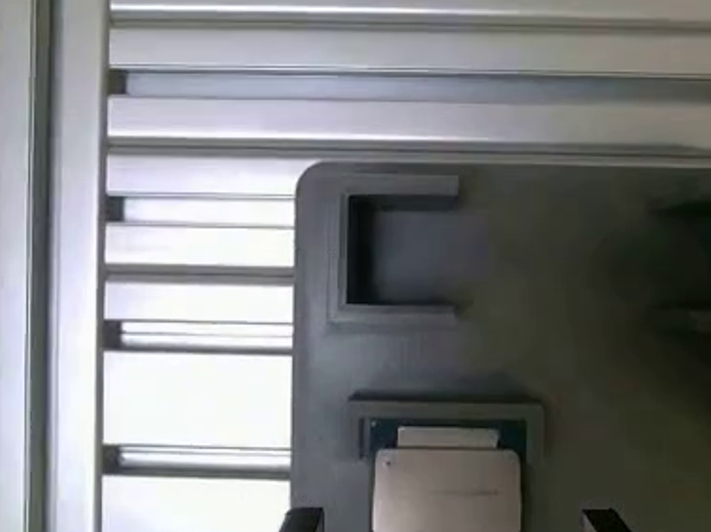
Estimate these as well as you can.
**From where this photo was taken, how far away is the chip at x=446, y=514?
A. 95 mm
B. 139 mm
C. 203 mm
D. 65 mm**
C.

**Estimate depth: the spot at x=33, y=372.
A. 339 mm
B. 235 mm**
B.

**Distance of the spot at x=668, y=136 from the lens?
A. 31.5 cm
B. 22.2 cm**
B.

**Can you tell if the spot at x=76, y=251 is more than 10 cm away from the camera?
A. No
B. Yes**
B.

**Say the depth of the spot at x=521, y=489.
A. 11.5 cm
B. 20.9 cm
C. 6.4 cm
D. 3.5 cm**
B.

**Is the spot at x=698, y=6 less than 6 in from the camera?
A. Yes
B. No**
B.

